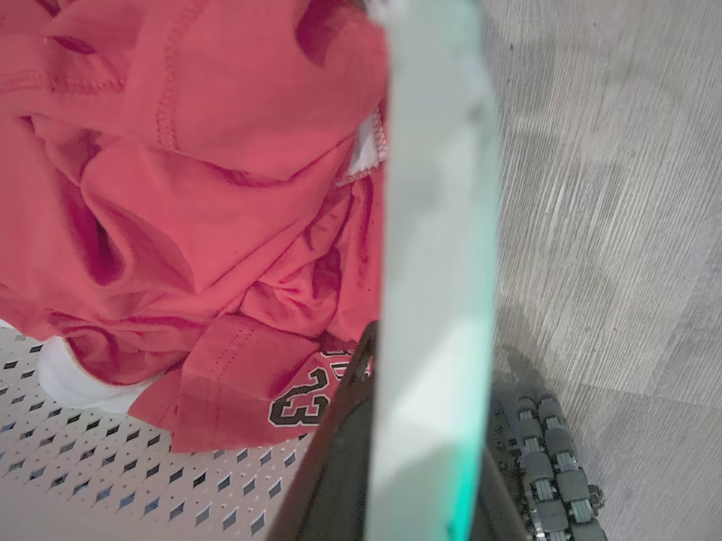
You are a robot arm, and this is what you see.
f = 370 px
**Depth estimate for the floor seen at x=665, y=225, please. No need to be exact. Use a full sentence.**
The distance between the lens and the floor seen at x=665, y=225 is 13 inches.

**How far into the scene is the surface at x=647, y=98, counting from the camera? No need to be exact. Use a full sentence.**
From where the picture was taken, the surface at x=647, y=98 is about 12 inches away.

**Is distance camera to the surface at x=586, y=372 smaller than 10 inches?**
no

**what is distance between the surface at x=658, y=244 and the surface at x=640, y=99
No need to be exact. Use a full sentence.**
The estimated distance from the surface at x=640, y=99 to the surface at x=658, y=244 is 5 inches.

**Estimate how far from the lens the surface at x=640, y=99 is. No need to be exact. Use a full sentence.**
As far as I can tell, the surface at x=640, y=99 is 12 inches from the camera.

